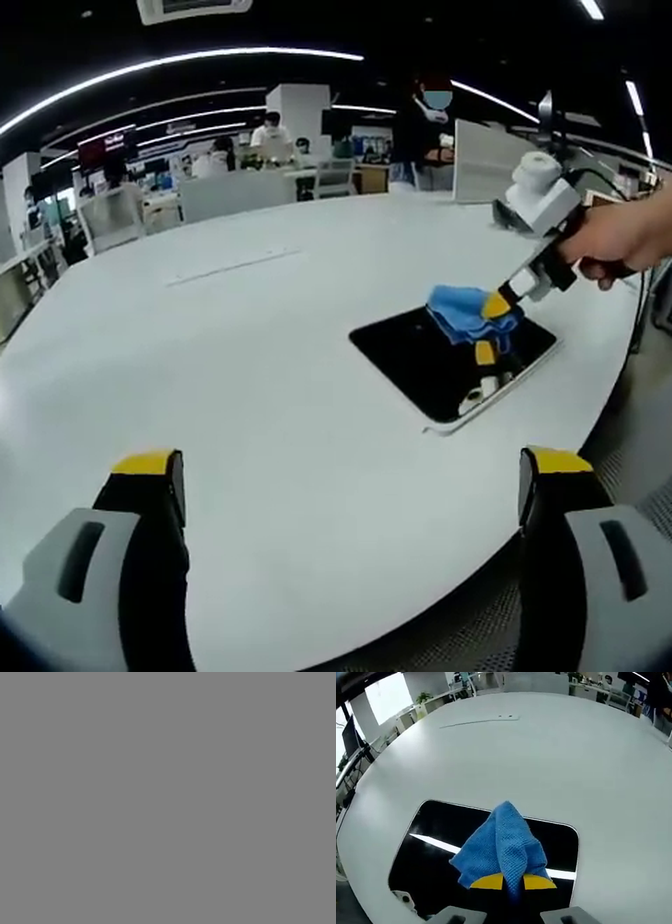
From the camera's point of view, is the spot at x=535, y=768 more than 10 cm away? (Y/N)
Y
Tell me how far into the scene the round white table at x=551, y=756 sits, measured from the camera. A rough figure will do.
24 cm
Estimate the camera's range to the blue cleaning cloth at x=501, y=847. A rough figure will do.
11 cm
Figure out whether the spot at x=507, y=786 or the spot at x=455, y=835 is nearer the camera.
The spot at x=455, y=835
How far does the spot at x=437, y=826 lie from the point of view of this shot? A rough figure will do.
17 cm
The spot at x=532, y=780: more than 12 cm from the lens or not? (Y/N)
Y
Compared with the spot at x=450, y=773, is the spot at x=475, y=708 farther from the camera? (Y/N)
Y
